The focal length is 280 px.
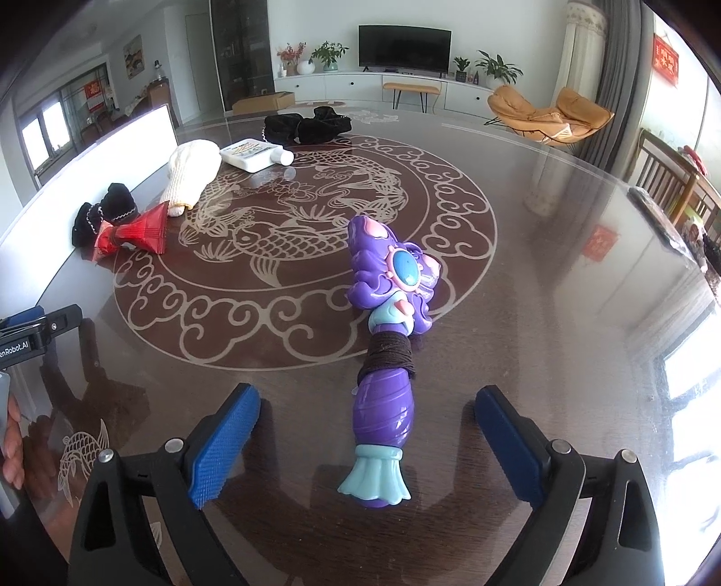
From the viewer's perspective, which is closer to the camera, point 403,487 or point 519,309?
point 403,487

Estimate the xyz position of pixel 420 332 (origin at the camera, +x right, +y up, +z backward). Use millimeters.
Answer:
(27, -11, -134)

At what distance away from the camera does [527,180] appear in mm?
264

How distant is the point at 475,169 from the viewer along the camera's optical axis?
266 millimetres

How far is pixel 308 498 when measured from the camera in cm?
9.4

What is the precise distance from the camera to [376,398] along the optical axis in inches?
3.72

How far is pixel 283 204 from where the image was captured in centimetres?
21.4

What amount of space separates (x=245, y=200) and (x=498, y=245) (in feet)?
0.71

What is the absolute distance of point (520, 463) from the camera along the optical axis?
6.7 cm

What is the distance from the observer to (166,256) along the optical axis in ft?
0.59

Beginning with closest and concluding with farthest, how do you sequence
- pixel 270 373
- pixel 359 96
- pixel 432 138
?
pixel 270 373, pixel 432 138, pixel 359 96

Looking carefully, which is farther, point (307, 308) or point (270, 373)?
point (307, 308)

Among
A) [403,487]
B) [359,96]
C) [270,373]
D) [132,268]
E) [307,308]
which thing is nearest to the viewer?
[403,487]

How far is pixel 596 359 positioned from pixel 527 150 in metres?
0.38

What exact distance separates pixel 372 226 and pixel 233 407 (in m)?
0.10

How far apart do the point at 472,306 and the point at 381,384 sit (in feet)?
0.27

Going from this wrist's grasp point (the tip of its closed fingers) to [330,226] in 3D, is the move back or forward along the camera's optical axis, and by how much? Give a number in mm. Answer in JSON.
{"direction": "forward", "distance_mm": 65}

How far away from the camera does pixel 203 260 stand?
17.5cm

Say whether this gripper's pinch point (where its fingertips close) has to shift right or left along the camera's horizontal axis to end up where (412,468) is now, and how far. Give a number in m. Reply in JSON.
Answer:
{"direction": "right", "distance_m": 0.019}

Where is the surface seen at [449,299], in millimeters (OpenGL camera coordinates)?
(48, 6, -156)

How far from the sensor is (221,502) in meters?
0.09

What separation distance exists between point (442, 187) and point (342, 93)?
2.82m

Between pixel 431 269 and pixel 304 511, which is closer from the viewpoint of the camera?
pixel 304 511

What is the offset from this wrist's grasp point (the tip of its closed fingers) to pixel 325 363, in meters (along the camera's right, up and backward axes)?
(-0.020, 0.011, -0.002)

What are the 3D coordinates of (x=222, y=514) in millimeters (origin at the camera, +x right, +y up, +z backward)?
(-63, -90, -85)

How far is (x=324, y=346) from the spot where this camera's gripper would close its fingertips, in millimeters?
29

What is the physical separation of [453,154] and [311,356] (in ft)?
0.97
